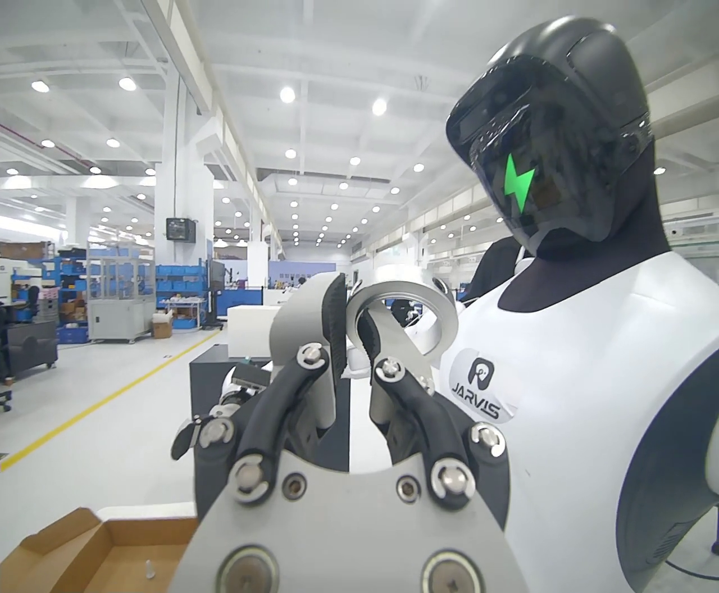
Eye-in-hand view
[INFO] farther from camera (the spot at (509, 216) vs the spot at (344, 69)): spot at (344, 69)
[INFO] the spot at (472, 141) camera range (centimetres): 31
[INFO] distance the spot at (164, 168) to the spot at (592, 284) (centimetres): 636
